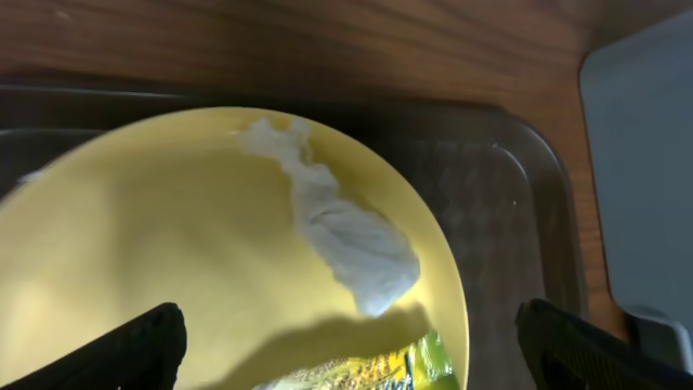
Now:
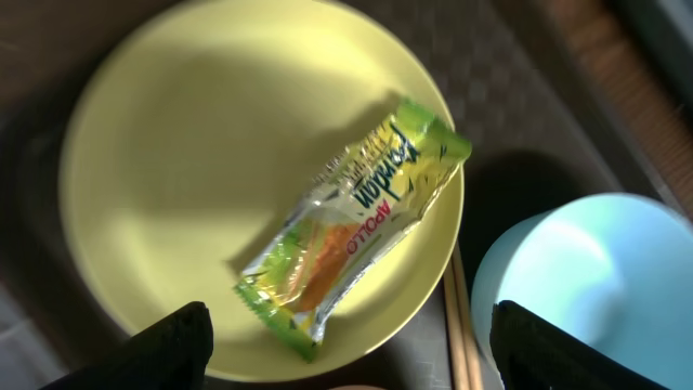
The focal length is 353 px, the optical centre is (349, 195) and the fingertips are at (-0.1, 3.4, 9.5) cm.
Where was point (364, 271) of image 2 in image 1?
out of view
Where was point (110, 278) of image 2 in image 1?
out of view
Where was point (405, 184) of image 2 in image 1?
out of view
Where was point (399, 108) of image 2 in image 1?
[422, 339]
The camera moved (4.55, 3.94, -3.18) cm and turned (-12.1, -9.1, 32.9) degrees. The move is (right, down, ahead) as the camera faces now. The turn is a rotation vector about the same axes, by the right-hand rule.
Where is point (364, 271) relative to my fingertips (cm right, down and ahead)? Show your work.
Match in image 1: out of view, so can't triangulate
Depth by eye ≈ 17.2 cm
Right of the camera = (x − centre x) × depth / focal length = (364 − 349) × 17.2 / 353 = 0.7 cm
Down from the camera = (y − centre y) × depth / focal length = (271 − 195) × 17.2 / 353 = 3.7 cm
Offset = (right, down, depth) − fingertips = (0.7, 3.7, 17.2) − (-0.1, 3.4, 9.5) = (0.8, 0.3, 7.7) cm
Between the fingers? no
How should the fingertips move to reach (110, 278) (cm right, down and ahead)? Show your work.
Match in image 1: out of view, so can't triangulate
Depth by eye ≈ 16.1 cm
Right of the camera = (x − centre x) × depth / focal length = (110 − 349) × 16.1 / 353 = -10.9 cm
Down from the camera = (y − centre y) × depth / focal length = (278 − 195) × 16.1 / 353 = 3.8 cm
Offset = (right, down, depth) − fingertips = (-10.9, 3.8, 16.1) − (-0.1, 3.4, 9.5) = (-10.8, 0.4, 6.6) cm
Between the fingers? no
